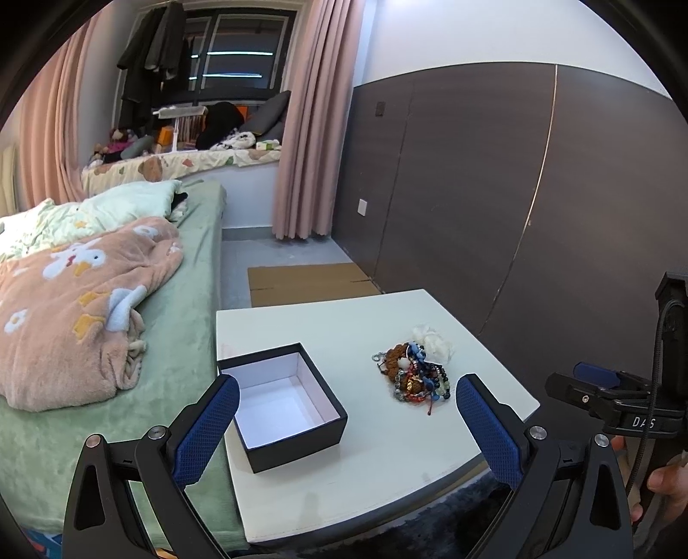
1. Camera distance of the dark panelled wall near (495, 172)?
0.692 m
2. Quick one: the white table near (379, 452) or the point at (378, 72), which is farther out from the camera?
the point at (378, 72)
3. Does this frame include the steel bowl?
no
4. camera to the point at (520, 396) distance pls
0.337 m
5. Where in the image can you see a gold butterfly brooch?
no gold butterfly brooch visible
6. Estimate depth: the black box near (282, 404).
0.294 m
